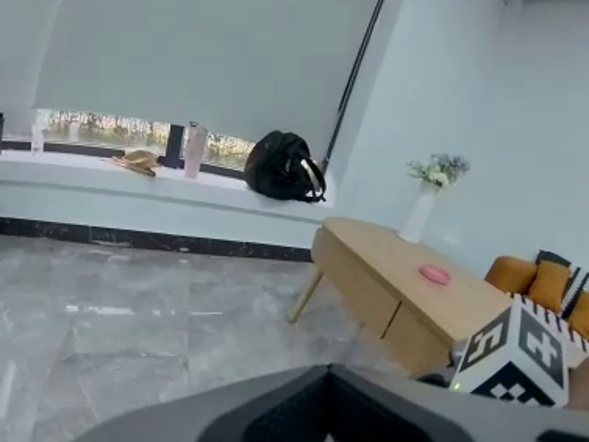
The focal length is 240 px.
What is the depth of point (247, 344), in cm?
74.7
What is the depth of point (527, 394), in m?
0.110
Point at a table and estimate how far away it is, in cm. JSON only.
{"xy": [394, 275], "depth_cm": 50.0}
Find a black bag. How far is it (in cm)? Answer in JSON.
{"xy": [283, 167], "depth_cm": 106.2}
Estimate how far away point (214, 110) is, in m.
1.061
